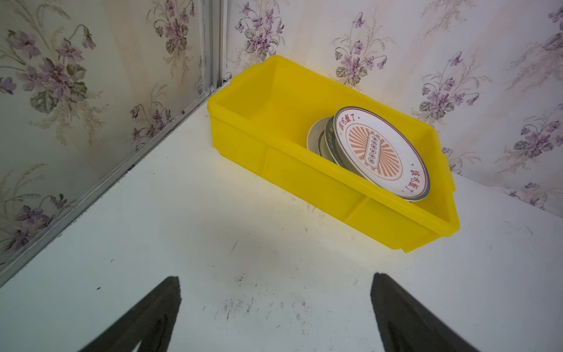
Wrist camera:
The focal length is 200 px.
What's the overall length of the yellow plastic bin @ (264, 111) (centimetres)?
36.0 centimetres

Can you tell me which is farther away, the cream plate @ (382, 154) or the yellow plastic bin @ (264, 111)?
the yellow plastic bin

